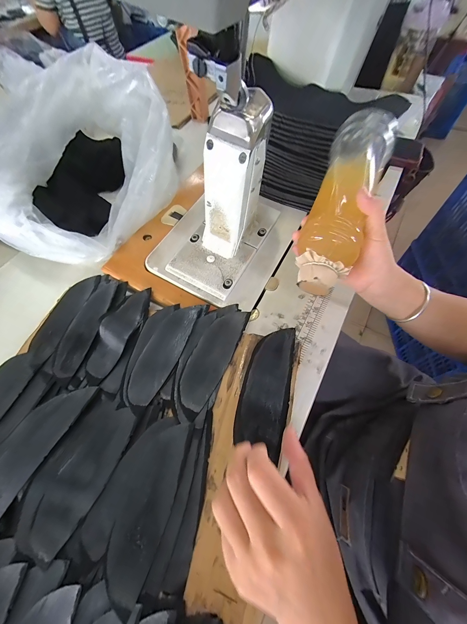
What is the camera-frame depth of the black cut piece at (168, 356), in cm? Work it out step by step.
Edge pixels: (192, 306), (133, 405)
Real size across the view: about 14.8 cm
Apparent size = sqrt((192 - 133)^2 + (405 - 306)^2) = 115 px
Focal length: about 240 px
Depth = focal length * real size / apparent size = 240 * 14.8 / 115 = 30.9 cm
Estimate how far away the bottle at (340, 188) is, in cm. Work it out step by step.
Edge pixels: (373, 108), (313, 294)
Real size across the view: about 22.5 cm
Apparent size = sqrt((373 - 313)^2 + (294 - 108)^2) = 195 px
Depth = focal length * real size / apparent size = 240 * 22.5 / 195 = 27.7 cm
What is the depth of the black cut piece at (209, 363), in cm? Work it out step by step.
Edge pixels: (238, 310), (186, 418)
Real size across the view: about 15.1 cm
Apparent size = sqrt((238 - 186)^2 + (418 - 310)^2) = 120 px
Depth = focal length * real size / apparent size = 240 * 15.1 / 120 = 30.2 cm
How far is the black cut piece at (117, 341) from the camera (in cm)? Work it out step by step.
Edge pixels: (148, 290), (89, 381)
Real size across the view: about 14.3 cm
Apparent size = sqrt((148 - 89)^2 + (381 - 290)^2) = 108 px
Depth = focal length * real size / apparent size = 240 * 14.3 / 108 = 31.8 cm
